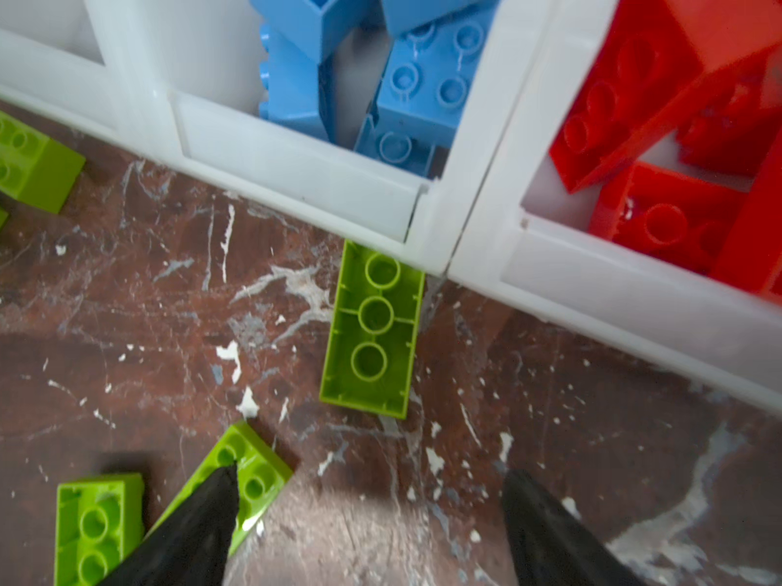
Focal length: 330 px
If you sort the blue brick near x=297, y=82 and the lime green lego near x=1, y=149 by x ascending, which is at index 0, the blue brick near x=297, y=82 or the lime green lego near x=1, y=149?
the lime green lego
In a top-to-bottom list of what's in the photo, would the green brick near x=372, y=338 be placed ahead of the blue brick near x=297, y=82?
no
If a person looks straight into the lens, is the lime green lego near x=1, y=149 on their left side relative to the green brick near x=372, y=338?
no
